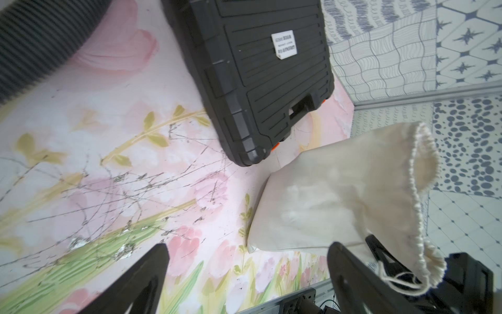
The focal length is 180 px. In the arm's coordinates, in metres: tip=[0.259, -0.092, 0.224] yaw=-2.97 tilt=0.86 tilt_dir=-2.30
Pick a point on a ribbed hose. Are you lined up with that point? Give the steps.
Ribbed hose: pixel (46, 28)
Going straight down, the gripper lands at: (148, 193)
Offset right in the picture ≈ -0.092 m
Offset up in the picture ≈ 0.153 m
Picture right, in the arm's axes = (cos(yaw), sin(yaw)) = (cos(-2.97), sin(-2.97)) = (-0.985, -0.171)
Picture up, in the arm's axes = (-sin(yaw), cos(yaw)) = (0.171, -0.985)
Move = offset right * picture right + offset up * picture up = -0.092 * (-0.985, -0.171) + 0.153 * (0.171, -0.985) = (0.117, -0.135) m
Target = tip + move = (0.259, -0.092) + (0.117, -0.135) = (0.376, -0.227) m
Distance to move = sqrt(0.117^2 + (-0.135)^2) = 0.179 m
Lined up (within 0.02 m)? 0.179 >= 0.02, so no
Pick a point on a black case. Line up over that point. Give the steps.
Black case: pixel (258, 90)
Going straight down, the gripper lands at: (148, 193)
Offset right in the picture ≈ 0.135 m
Offset up in the picture ≈ 0.146 m
Picture right, in the arm's axes = (cos(yaw), sin(yaw)) = (cos(-2.97), sin(-2.97)) = (-0.985, -0.171)
Picture up, in the arm's axes = (-sin(yaw), cos(yaw)) = (0.171, -0.985)
Move = offset right * picture right + offset up * picture up = 0.135 * (-0.985, -0.171) + 0.146 * (0.171, -0.985) = (-0.108, -0.167) m
Target = tip + move = (0.259, -0.092) + (-0.108, -0.167) = (0.151, -0.259) m
Distance to move = sqrt((-0.108)^2 + (-0.167)^2) = 0.199 m
Lined up before moving (within 0.02 m)? 0.199 >= 0.02, so no
